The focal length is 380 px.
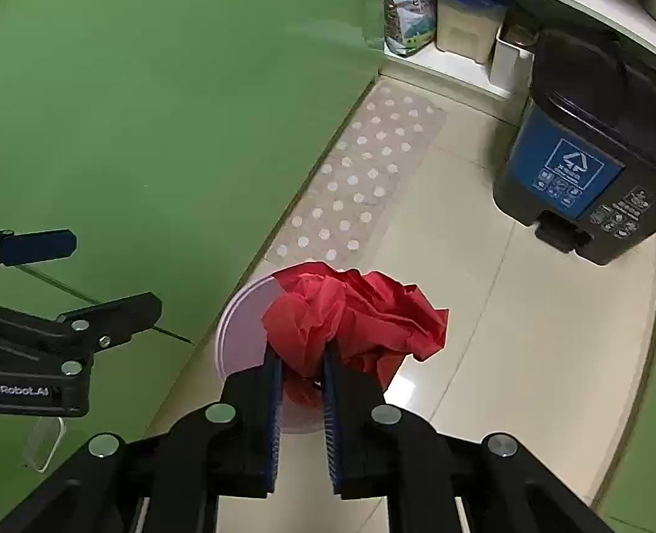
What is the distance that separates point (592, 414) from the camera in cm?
62.9

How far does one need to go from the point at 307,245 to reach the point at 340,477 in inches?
29.72

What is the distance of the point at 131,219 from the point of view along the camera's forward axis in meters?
0.39

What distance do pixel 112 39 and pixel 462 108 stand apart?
0.89 meters

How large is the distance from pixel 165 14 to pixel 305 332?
340 mm

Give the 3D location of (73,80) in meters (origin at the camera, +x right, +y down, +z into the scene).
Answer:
(-0.207, -0.152, 0.232)

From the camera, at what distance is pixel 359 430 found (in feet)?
0.24

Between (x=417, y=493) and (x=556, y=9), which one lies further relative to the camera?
(x=556, y=9)

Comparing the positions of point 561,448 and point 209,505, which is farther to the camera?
point 561,448

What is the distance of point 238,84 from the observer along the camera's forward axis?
0.45m

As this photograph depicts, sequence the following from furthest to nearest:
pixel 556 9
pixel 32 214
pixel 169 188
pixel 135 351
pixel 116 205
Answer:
pixel 556 9 → pixel 135 351 → pixel 169 188 → pixel 116 205 → pixel 32 214

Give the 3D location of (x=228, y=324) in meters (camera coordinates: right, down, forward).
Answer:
(-0.131, 0.078, 0.489)

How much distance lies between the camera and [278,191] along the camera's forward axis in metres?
0.71

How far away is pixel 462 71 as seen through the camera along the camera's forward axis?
841mm

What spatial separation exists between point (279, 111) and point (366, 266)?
1.199 ft

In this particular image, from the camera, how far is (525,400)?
0.66m

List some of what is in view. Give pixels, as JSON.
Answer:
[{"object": "crumpled red paper", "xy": [353, 323]}]

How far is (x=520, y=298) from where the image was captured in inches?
28.86
